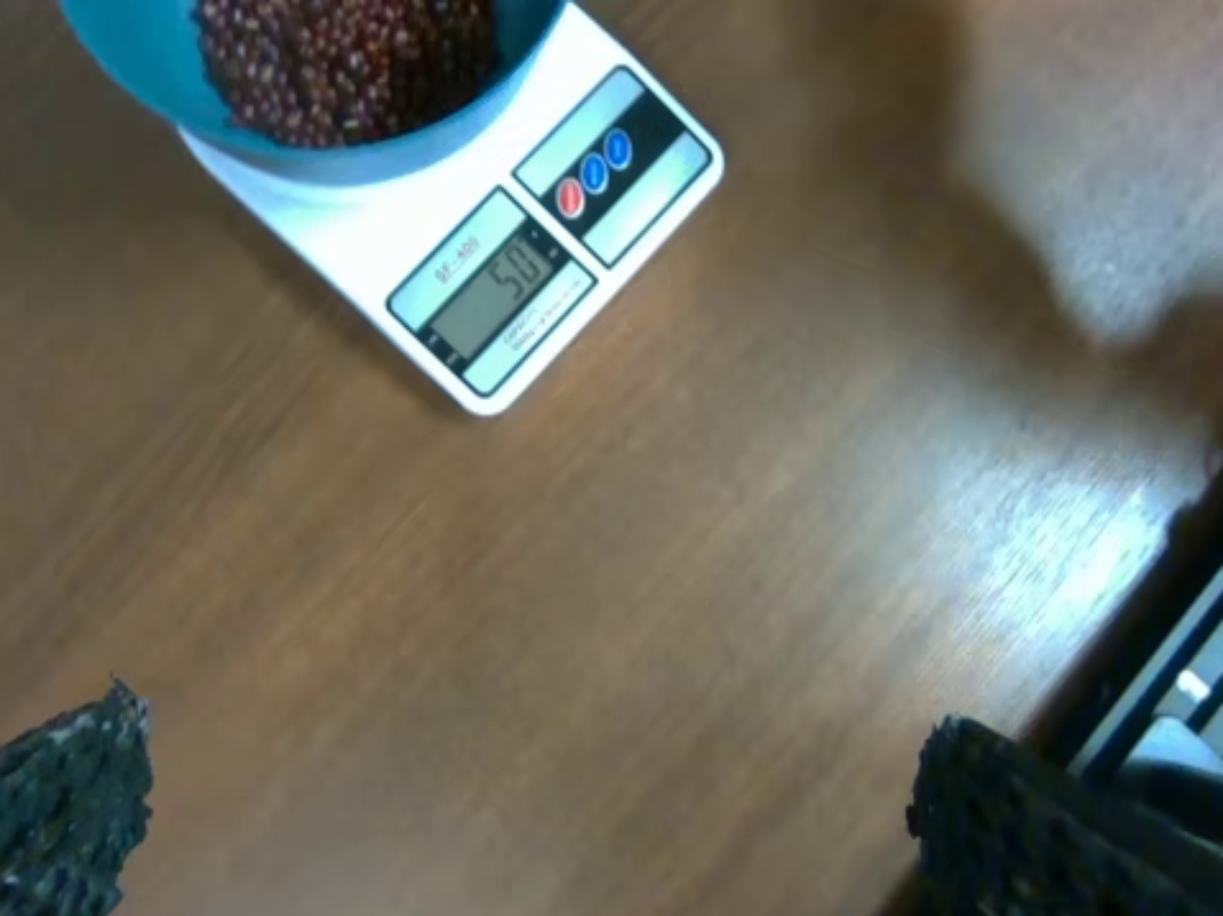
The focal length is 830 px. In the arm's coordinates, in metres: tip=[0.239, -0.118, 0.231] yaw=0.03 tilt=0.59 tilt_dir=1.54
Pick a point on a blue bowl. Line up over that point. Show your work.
Blue bowl: pixel (144, 60)
Where the gripper would land: (516, 625)
Error right in the picture ≈ -0.128 m
Error up in the picture ≈ 0.189 m
Picture right, in the arm's axes = (cos(yaw), sin(yaw)) = (cos(0.03), sin(0.03)) = (1.000, 0.030)
Picture up, in the arm's axes = (-sin(yaw), cos(yaw)) = (-0.030, 1.000)
Move = error right × picture right + error up × picture up = -0.128 × (1.000, 0.030) + 0.189 × (-0.030, 1.000) = (-0.134, 0.185) m
Goal = tip + move = (0.239, -0.118) + (-0.134, 0.185) = (0.105, 0.067) m
Distance to move = √((-0.134)² + 0.185²) = 0.228 m
Lined up before moving (within 0.02 m)? 0.228 ≥ 0.02, so no
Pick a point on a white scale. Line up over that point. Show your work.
White scale: pixel (479, 252)
Where the gripper would land: (516, 625)
Error right in the picture ≈ -0.018 m
Error up in the picture ≈ 0.147 m
Picture right, in the arm's axes = (cos(yaw), sin(yaw)) = (cos(0.03), sin(0.03)) = (1.000, 0.030)
Picture up, in the arm's axes = (-sin(yaw), cos(yaw)) = (-0.030, 1.000)
Move = error right × picture right + error up × picture up = -0.018 × (1.000, 0.030) + 0.147 × (-0.030, 1.000) = (-0.022, 0.146) m
Goal = tip + move = (0.239, -0.118) + (-0.022, 0.146) = (0.217, 0.028) m
Distance to move = √((-0.022)² + 0.146²) = 0.148 m
Lined up before moving (within 0.02 m)? 0.148 ≥ 0.02, so no
